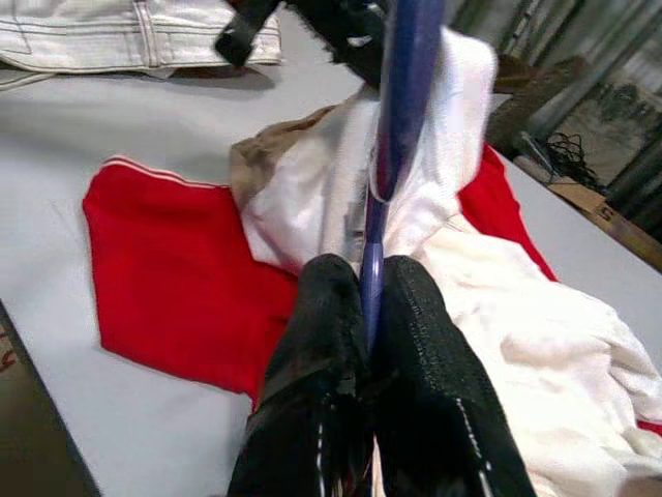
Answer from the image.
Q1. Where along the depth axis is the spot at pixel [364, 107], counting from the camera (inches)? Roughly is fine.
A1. Around 8 inches.

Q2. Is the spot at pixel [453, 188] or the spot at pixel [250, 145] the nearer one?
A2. The spot at pixel [453, 188].

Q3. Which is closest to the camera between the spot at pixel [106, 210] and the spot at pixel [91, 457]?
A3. The spot at pixel [91, 457].

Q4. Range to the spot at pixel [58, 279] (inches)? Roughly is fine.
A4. Around 8 inches.

